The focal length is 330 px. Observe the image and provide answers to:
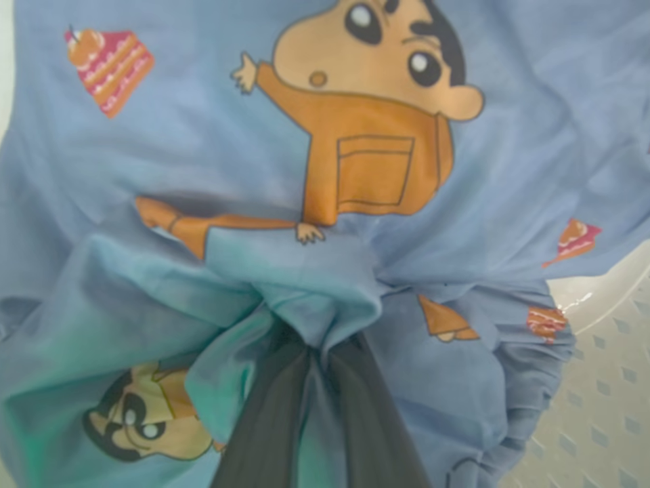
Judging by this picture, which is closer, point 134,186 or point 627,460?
point 134,186

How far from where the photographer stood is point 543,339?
127 mm

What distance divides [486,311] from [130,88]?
130 millimetres

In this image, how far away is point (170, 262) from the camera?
8.3 cm

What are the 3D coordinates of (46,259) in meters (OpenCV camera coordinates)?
(-0.084, 0.004, 0.094)

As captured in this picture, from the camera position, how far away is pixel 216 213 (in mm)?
87

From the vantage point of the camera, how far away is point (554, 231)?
10.6cm

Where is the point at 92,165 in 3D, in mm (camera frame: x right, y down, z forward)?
(-60, -21, 83)

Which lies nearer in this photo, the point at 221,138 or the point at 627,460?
the point at 221,138

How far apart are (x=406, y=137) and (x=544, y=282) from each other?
81mm

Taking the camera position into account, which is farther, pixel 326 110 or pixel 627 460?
pixel 627 460

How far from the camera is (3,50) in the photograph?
0.287 ft

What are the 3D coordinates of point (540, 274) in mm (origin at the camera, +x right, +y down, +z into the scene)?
(76, 11, 117)

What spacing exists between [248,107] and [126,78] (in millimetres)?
31

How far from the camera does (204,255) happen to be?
0.267 feet

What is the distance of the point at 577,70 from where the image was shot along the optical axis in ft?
0.288

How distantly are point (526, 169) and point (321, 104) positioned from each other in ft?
0.198

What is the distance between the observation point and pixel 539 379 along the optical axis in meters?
0.124

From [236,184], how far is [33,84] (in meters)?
0.058

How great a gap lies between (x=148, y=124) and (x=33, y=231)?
0.052 metres

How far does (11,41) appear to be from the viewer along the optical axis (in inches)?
3.42
